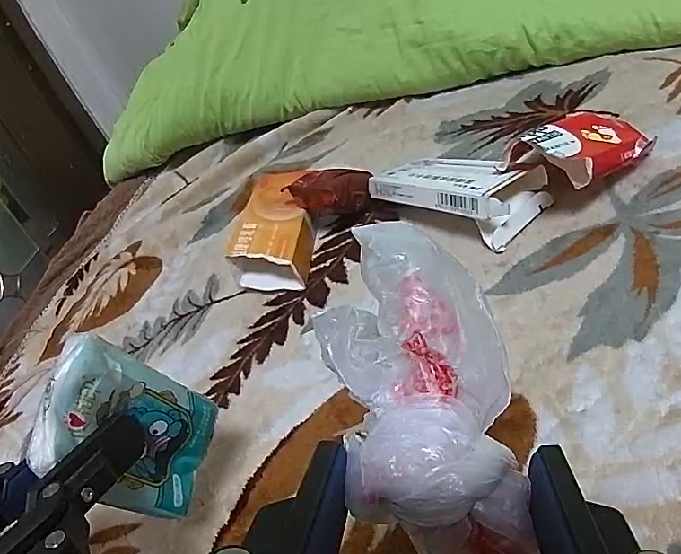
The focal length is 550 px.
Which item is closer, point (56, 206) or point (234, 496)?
point (234, 496)

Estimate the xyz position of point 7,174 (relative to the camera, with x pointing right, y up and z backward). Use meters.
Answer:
(-0.701, 0.218, -0.983)

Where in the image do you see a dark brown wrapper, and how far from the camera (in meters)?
[333, 189], 0.368 meters

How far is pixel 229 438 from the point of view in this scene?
27.9 centimetres

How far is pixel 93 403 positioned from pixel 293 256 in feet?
0.623

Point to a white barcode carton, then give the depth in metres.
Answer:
[445,189], 0.313 metres

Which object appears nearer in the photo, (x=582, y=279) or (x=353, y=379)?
(x=353, y=379)

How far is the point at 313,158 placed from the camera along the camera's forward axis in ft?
1.684

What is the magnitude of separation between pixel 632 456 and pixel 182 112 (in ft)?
2.073

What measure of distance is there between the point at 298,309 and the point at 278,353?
0.038 metres

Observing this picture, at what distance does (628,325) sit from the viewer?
21.4 centimetres

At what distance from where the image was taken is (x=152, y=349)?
1.289 feet

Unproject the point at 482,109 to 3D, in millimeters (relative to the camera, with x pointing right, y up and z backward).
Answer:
(119, 147, -452)

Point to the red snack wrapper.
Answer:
[588, 147]

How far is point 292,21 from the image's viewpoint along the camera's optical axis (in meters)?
0.578

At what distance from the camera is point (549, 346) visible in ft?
0.750

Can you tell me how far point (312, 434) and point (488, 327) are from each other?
14.4cm

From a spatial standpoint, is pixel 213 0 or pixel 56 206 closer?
pixel 213 0

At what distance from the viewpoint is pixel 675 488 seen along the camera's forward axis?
14.9 centimetres

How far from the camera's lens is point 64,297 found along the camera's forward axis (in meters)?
0.590
